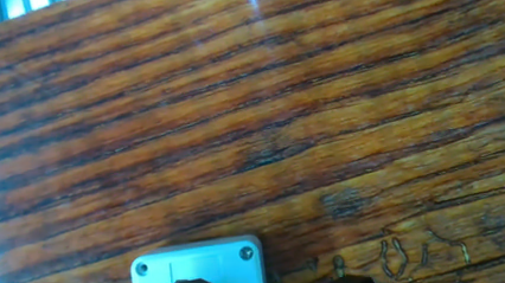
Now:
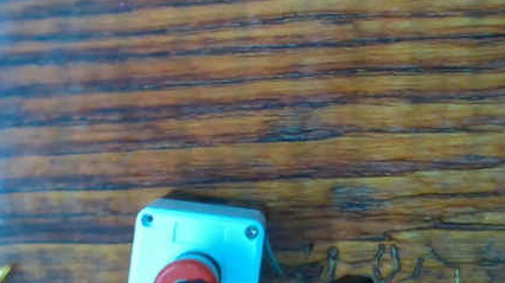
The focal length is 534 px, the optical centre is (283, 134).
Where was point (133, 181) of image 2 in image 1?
[126, 244]
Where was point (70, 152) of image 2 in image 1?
[59, 232]
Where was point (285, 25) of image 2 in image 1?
[233, 58]
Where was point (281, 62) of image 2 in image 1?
[239, 93]
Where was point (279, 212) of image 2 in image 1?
[275, 236]
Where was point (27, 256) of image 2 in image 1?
out of view
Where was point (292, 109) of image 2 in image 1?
[260, 133]
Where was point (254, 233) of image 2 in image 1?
[249, 254]
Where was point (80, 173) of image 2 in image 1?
[73, 250]
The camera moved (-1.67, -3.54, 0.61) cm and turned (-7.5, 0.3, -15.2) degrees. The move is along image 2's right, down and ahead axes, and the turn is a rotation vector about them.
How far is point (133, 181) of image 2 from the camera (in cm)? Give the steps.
Same point in image 1: (126, 244)
Lens distortion: small
Without the rotation = (126, 244) rotated by (7.5, -0.3, 15.2) degrees = (111, 129)
Parallax in y = 129 − 181 = -52 px
Pixels from centre = 129 − 134 = -5 px
Depth = (focal length × move down − pixels from centre × move ahead) ÷ parallax = (534 × (-3.54) − (-5) × 0.61) ÷ (-52) = (-1890.36 − (-3.05)) ÷ (-52) = -1887.31 ÷ (-52) = 36.3 cm
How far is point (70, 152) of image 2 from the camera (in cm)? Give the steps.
Same point in image 1: (59, 232)
Lens distortion: small
Without the rotation = (59, 232) rotated by (7.5, -0.3, 15.2) degrees = (49, 100)
Parallax in y = 100 − 152 = -52 px
Pixels from centre = 100 − 134 = -34 px
Depth = (focal length × move down − pixels from centre × move ahead) ÷ parallax = (534 × (-3.54) − (-34) × 0.61) ÷ (-52) = (-1890.36 − (-20.74)) ÷ (-52) = -1869.62 ÷ (-52) = 36.0 cm
